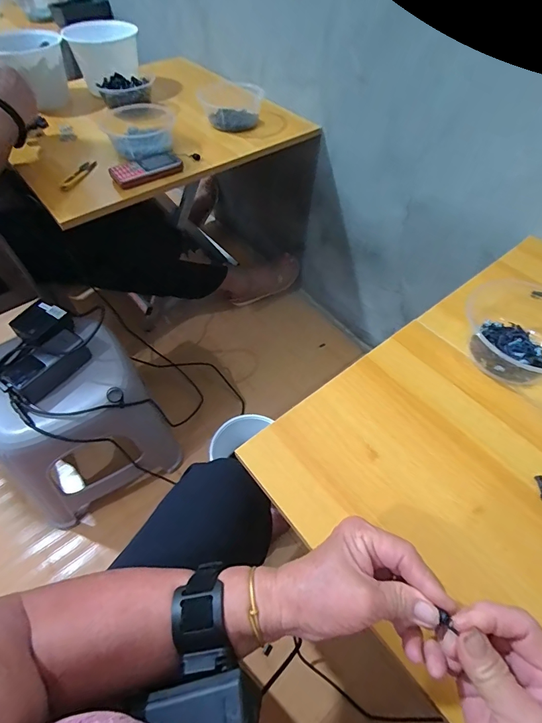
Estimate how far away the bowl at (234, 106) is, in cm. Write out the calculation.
Opposite edges: (197, 96), (263, 96)
Physical span parallel to the image plane ≈ 14.8 cm
Span in the image = 263 − 197 = 66 px
Focal length ≈ 380 px
Depth = focal length × physical span / span in the image = 380 × 14.8 / 66 = 85.2 cm
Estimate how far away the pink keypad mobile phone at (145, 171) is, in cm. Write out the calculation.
Opposite edges: (112, 179), (181, 160)
Physical span parallel to the image plane ≈ 13.3 cm
Span in the image = √((181 − 112)² + (179 − 160)²) = 72 px
Depth = focal length × physical span / span in the image = 380 × 13.3 / 72 = 70.2 cm
